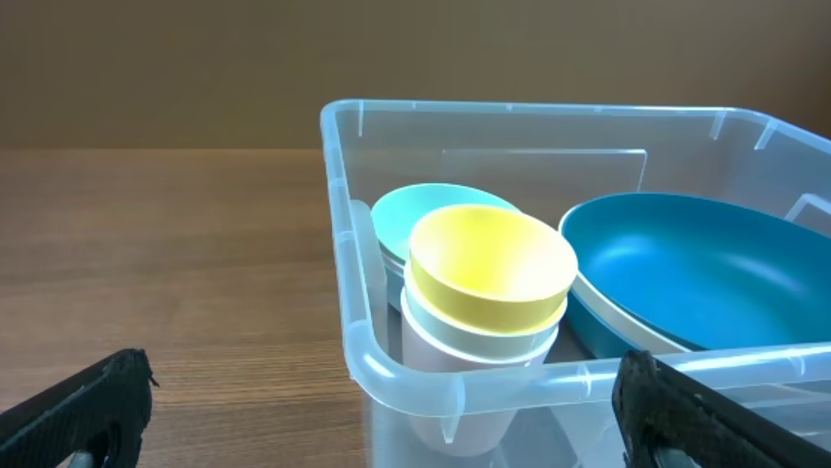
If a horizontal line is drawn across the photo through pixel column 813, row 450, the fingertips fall above it.
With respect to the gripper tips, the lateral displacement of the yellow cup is 5.2cm right.
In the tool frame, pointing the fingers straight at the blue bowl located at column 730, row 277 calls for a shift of 26.1cm right and 13.9cm down.
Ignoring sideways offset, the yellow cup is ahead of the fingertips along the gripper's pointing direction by 12.8cm.
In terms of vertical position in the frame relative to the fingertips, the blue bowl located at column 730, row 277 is further up.
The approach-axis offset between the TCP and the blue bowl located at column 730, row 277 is 23.0cm.
